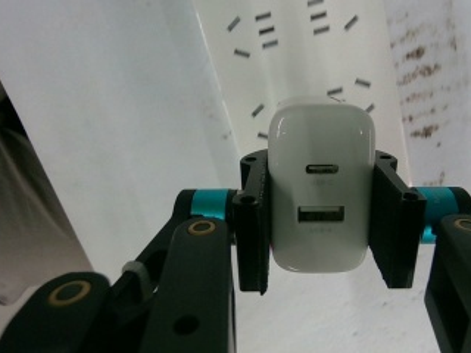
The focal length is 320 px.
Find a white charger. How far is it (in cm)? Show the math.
Location: (323, 199)
Opposite edges: (321, 102), (321, 272)
Size in the image = 272 − 102 = 170 px
True size ≈ 5.5 cm
Distance from the camera = focal length × true size ÷ size in the image = 320 × 5.5 ÷ 170 = 10.4 cm
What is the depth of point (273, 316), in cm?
23.3
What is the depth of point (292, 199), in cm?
9.7
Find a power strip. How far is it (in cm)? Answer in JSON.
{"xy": [296, 50], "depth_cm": 15.3}
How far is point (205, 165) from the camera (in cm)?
20.1
